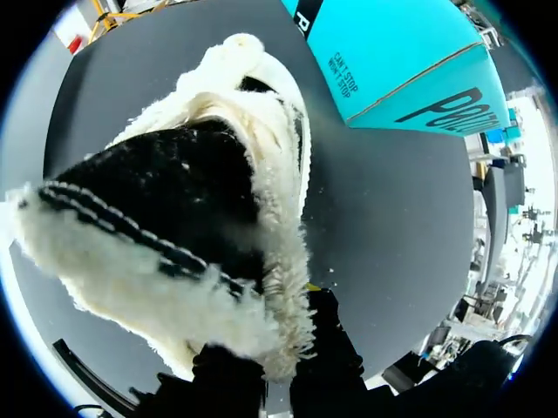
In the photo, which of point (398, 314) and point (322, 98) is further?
point (398, 314)

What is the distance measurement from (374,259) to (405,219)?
0.066 metres

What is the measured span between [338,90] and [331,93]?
0.016 m

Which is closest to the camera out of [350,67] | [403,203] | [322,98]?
[350,67]

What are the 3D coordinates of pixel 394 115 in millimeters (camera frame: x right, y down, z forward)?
(107, -87, 133)

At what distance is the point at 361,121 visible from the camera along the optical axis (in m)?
0.148

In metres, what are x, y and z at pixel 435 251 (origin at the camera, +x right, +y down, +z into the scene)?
(0.240, 0.068, 0.204)

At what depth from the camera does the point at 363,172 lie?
166 millimetres

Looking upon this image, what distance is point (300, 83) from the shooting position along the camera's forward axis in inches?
5.97

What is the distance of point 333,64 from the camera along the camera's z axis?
0.133 metres

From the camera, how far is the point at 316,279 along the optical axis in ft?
0.507

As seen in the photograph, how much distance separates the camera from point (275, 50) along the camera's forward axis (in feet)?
0.480

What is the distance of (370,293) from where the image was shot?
6.71 inches

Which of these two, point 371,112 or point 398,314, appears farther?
point 398,314

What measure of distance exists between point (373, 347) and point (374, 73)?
1.030 feet

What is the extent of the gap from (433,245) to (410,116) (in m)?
0.192

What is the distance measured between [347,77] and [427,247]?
0.241 meters

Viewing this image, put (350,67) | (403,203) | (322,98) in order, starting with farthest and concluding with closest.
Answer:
(403,203) > (322,98) > (350,67)

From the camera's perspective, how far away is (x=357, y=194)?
0.164 metres

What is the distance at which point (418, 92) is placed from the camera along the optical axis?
85 millimetres

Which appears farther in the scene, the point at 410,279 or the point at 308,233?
the point at 410,279

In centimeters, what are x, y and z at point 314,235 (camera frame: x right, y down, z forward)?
(2.9, 2.4, 15.4)

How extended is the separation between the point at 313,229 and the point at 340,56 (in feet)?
0.530
